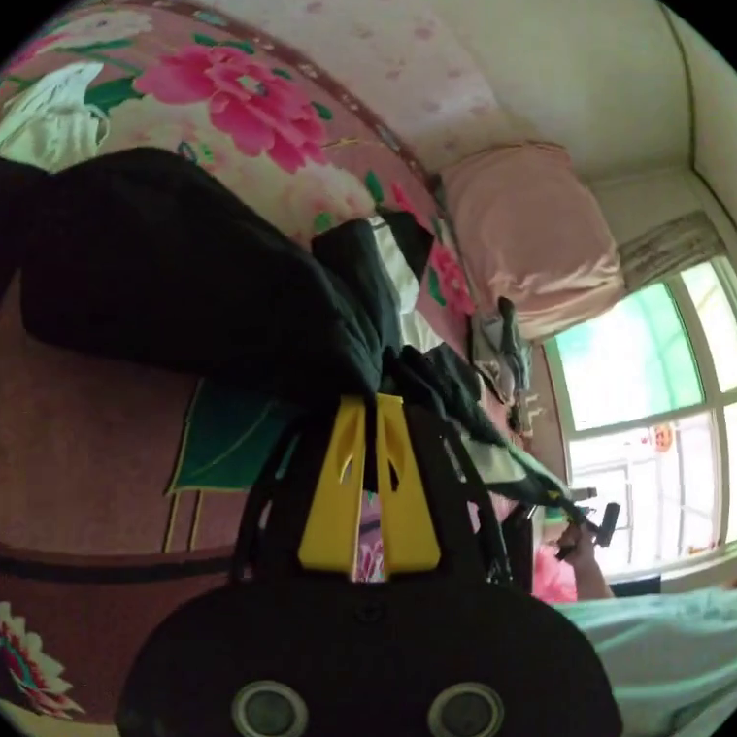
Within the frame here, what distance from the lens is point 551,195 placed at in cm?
132.7

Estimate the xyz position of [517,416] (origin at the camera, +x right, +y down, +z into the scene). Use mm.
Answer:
(867, 261, 1444)

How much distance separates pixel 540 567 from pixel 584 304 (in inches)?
62.62

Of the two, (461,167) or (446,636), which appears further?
(461,167)

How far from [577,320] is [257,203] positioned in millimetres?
1998

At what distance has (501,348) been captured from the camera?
109.3cm

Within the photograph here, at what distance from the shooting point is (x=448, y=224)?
158.7cm

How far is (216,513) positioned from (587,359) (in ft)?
7.598

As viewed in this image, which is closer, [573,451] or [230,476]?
[230,476]

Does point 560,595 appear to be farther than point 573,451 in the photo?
No

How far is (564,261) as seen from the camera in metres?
1.293

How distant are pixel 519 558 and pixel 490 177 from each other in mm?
2243

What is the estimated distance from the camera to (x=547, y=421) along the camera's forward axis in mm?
1672

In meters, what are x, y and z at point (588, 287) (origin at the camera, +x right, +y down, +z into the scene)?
(1.375, -0.547, 1.368)

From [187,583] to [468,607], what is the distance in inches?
11.70

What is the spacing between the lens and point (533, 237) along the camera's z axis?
54.22 inches

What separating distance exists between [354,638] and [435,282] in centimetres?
113.7

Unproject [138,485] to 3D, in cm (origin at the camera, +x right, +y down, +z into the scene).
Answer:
(-21.9, 10.3, 18.8)

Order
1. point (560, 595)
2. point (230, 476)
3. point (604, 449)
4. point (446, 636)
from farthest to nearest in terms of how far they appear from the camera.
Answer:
point (604, 449) > point (560, 595) > point (230, 476) > point (446, 636)

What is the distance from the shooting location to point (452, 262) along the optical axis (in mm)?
1372

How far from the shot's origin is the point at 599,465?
4.905ft

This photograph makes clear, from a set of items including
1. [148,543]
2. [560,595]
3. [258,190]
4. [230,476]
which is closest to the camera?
[148,543]

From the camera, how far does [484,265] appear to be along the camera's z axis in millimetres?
1491
